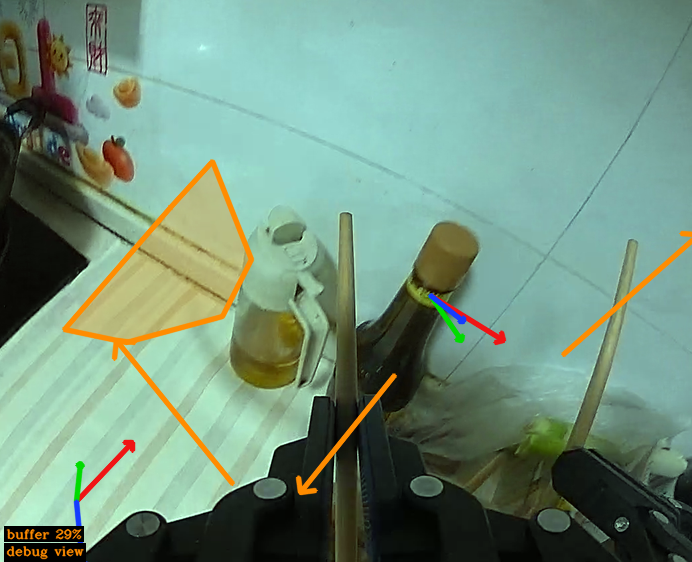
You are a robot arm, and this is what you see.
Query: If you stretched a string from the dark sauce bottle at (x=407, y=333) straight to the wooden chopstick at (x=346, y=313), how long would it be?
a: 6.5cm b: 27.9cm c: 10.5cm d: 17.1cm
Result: d
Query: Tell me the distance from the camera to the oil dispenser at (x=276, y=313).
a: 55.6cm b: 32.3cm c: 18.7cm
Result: b
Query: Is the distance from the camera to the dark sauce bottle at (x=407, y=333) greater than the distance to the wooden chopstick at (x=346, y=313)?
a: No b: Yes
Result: b
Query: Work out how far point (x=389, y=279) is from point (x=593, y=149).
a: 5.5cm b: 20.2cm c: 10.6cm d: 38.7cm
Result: b
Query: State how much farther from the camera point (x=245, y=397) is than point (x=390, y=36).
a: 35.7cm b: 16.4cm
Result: b
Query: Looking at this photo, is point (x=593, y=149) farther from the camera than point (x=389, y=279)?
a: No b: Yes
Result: a
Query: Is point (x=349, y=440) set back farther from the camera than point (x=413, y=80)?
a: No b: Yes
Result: a
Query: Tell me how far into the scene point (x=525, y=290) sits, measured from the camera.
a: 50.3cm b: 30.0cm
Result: b
